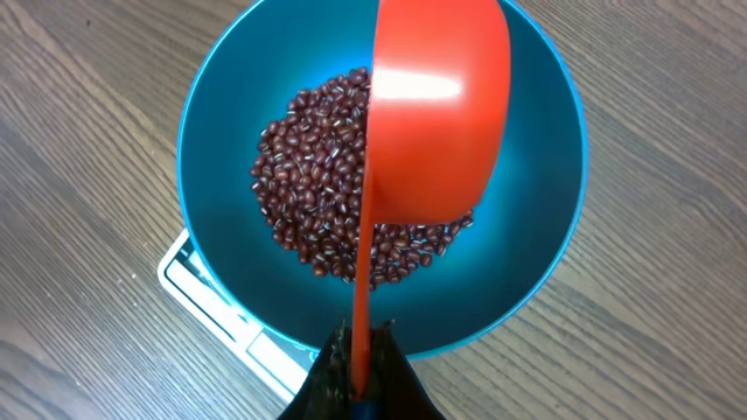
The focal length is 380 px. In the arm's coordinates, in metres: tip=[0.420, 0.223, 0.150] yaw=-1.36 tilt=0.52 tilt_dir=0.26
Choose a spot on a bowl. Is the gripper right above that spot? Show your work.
Bowl: pixel (294, 41)
Where the gripper would land: (376, 294)
Error right in the image: about -0.040 m
Error up in the image: about 0.125 m
Image right, in the arm's axes = (cos(yaw), sin(yaw)) = (cos(-1.36), sin(-1.36)) = (0.209, -0.978)
Image up, in the arm's axes = (-sin(yaw), cos(yaw)) = (0.978, 0.209)
Move = error right * image right + error up * image up = -0.040 * (0.209, -0.978) + 0.125 * (0.978, 0.209) = (0.114, 0.065) m
Goal = tip + move = (0.420, 0.223) + (0.114, 0.065) = (0.534, 0.288) m
Length of the move = sqrt(0.114^2 + 0.065^2) = 0.131 m
Lined up (within 0.02 m)? 0.131 >= 0.02, so no
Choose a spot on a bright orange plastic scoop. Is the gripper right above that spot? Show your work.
Bright orange plastic scoop: pixel (441, 48)
Where the gripper would land: (376, 294)
Error right in the image: about 0.018 m
Error up in the image: about 0.074 m
Image right, in the arm's axes = (cos(yaw), sin(yaw)) = (cos(-1.36), sin(-1.36)) = (0.209, -0.978)
Image up, in the arm's axes = (-sin(yaw), cos(yaw)) = (0.978, 0.209)
Move = error right * image right + error up * image up = 0.018 * (0.209, -0.978) + 0.074 * (0.978, 0.209) = (0.076, -0.002) m
Goal = tip + move = (0.420, 0.223) + (0.076, -0.002) = (0.496, 0.221) m
Length of the move = sqrt(0.076^2 + (-0.002)^2) = 0.076 m
Lined up (within 0.02 m)? 0.076 >= 0.02, so no
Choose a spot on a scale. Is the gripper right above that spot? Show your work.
Scale: pixel (276, 359)
Where the gripper would land: (376, 294)
Error right in the image: about -0.062 m
Error up in the image: about -0.045 m
Image right, in the arm's axes = (cos(yaw), sin(yaw)) = (cos(-1.36), sin(-1.36)) = (0.209, -0.978)
Image up, in the arm's axes = (-sin(yaw), cos(yaw)) = (0.978, 0.209)
Move = error right * image right + error up * image up = -0.062 * (0.209, -0.978) + (-0.045) * (0.978, 0.209) = (-0.057, 0.051) m
Goal = tip + move = (0.420, 0.223) + (-0.057, 0.051) = (0.363, 0.274) m
Length of the move = sqrt((-0.057)^2 + 0.051^2) = 0.076 m
Lined up (within 0.02 m)? 0.076 >= 0.02, so no
